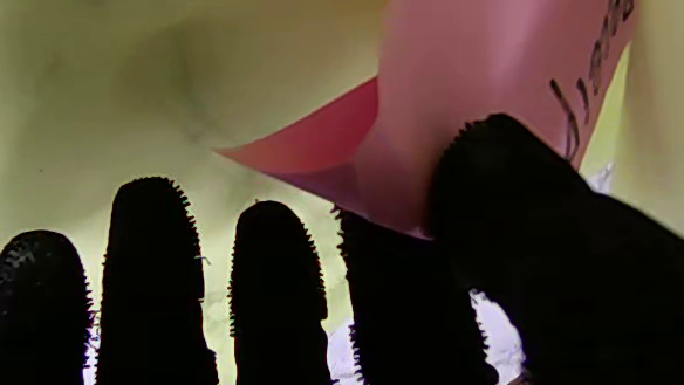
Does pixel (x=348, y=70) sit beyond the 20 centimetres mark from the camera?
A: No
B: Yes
A
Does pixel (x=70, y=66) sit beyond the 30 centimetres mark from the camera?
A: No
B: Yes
A
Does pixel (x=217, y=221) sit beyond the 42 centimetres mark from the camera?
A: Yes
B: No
B
